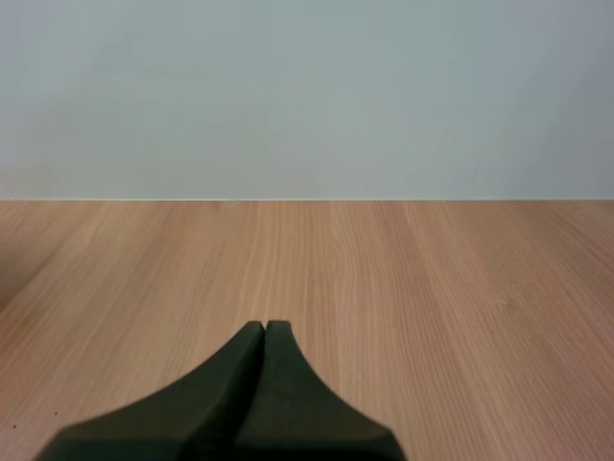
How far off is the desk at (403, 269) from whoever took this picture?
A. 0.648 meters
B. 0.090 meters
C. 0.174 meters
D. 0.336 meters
D. 0.336 meters
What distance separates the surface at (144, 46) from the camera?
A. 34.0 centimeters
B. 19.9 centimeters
A. 34.0 centimeters
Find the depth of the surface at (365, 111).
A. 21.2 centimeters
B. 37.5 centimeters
B. 37.5 centimeters
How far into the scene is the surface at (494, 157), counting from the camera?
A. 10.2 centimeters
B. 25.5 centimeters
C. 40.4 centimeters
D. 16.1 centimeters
C. 40.4 centimeters
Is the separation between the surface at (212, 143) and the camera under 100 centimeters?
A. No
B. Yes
B. Yes
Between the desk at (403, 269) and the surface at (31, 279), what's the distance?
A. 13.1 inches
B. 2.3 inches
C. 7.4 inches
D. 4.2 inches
A. 13.1 inches
